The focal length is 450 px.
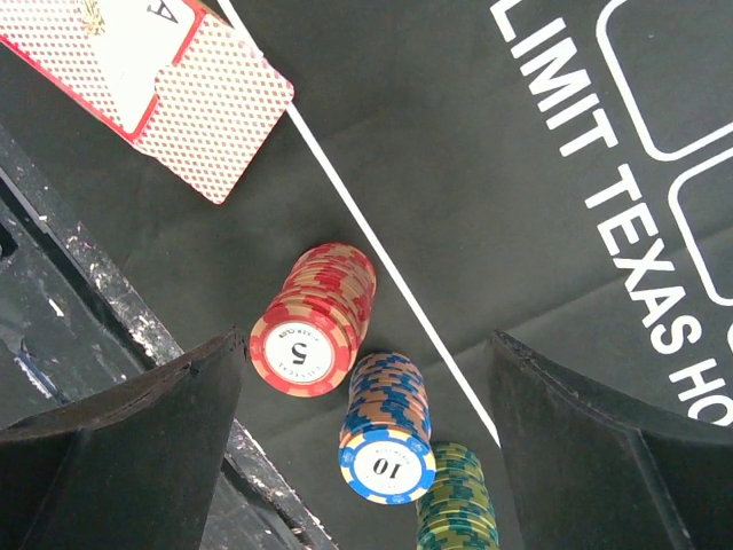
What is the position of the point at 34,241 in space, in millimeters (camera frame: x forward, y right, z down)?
(251, -188, -22)

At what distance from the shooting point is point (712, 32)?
6.96 inches

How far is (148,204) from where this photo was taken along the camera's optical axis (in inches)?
9.10

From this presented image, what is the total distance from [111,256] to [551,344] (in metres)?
0.239

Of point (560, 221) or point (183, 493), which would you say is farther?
point (560, 221)

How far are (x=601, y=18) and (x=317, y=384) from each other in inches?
7.32

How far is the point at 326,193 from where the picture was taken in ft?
0.714

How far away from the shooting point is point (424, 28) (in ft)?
0.617

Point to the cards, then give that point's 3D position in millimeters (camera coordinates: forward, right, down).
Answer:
[218,115], at (193, -64, -71)

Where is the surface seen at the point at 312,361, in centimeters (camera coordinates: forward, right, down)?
(17.4, -2.1, 3.2)

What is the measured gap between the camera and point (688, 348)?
22.2cm

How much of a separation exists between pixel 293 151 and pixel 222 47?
5.2 centimetres

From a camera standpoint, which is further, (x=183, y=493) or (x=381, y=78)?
(x=381, y=78)

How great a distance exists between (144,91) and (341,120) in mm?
85

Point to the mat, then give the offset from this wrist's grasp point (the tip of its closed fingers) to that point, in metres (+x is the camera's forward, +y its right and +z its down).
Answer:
(481, 172), offset (0.057, 0.054, -0.069)

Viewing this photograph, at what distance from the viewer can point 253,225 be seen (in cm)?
22.8

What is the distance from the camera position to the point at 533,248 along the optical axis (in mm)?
215

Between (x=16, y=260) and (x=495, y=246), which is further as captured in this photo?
(x=16, y=260)

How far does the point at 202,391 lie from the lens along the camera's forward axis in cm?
11.2
